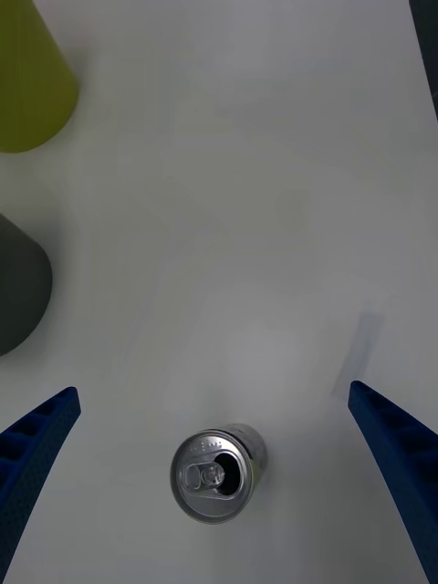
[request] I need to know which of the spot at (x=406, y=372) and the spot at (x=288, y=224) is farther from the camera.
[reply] the spot at (x=288, y=224)
